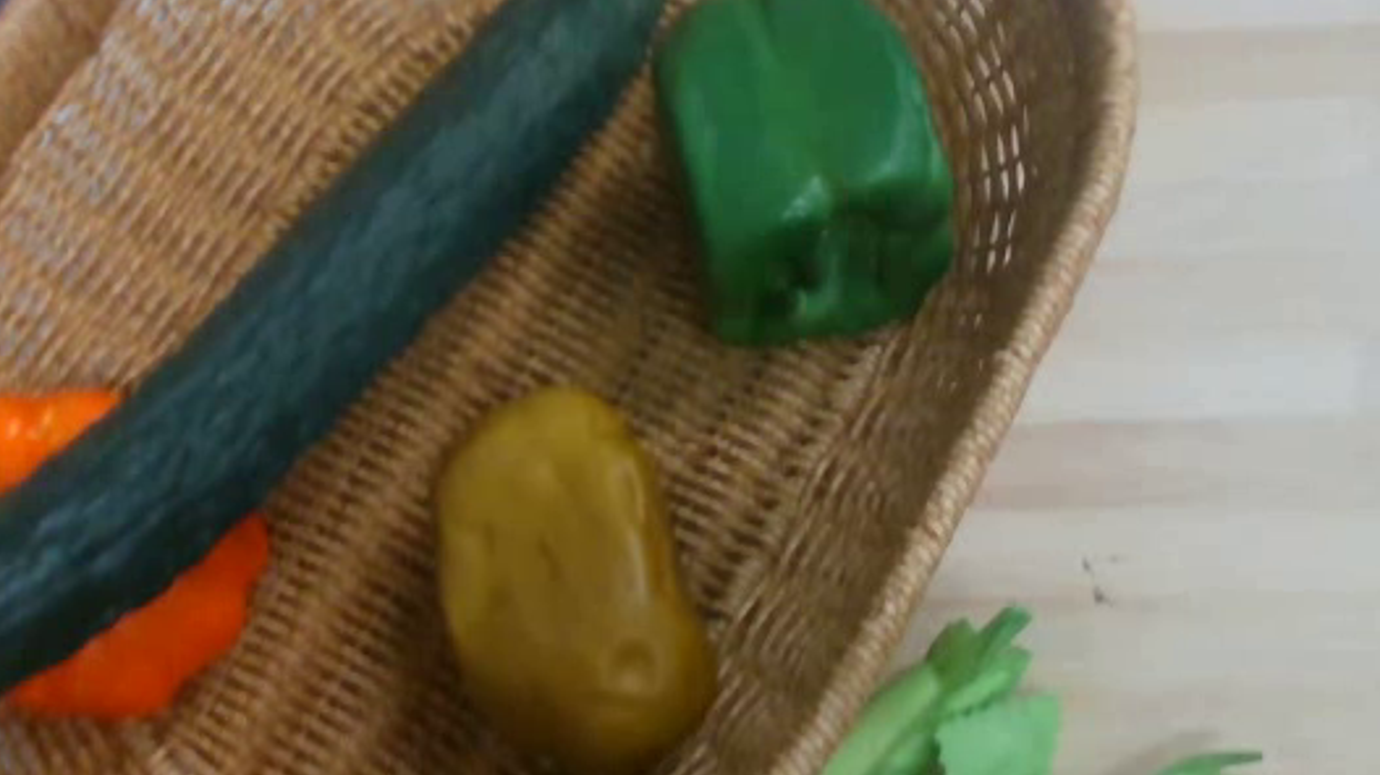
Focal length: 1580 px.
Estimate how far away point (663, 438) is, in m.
0.408
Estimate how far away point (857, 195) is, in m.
0.358
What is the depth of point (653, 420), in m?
0.411
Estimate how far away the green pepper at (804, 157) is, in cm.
36.1
